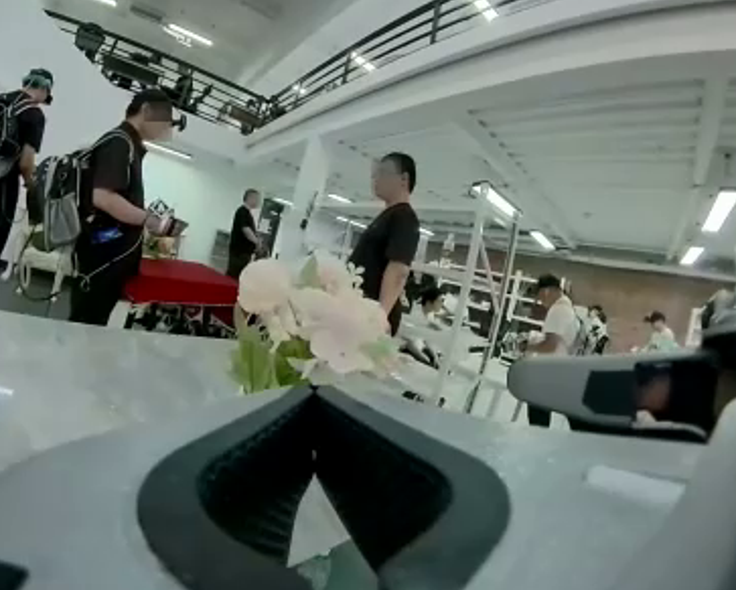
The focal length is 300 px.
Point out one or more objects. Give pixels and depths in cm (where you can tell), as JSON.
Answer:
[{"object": "white vase", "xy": [313, 522]}, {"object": "red-covered table", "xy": [181, 282], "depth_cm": 141.6}]

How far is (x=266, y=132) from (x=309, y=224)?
2.017 m

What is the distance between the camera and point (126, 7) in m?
3.564

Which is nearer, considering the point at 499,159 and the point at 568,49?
the point at 568,49

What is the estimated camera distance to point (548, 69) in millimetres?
1395

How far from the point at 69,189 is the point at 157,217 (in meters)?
0.396

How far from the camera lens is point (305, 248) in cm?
310.4

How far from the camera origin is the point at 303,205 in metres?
3.105

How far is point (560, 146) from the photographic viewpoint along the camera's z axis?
104.36 inches

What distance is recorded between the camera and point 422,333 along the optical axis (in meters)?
2.091

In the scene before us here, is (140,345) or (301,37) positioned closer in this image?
(140,345)

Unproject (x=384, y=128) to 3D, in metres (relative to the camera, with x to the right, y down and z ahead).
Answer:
(0.198, -1.581, 2.677)

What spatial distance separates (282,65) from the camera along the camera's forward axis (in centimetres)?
503.1

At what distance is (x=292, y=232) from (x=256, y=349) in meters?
3.071

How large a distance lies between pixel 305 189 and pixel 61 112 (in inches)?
108.98

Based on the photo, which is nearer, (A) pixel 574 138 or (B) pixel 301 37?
(A) pixel 574 138

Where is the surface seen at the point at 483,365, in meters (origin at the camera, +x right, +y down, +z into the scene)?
(0.840, 0.527, 2.247)

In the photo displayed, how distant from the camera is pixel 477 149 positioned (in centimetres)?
275.1
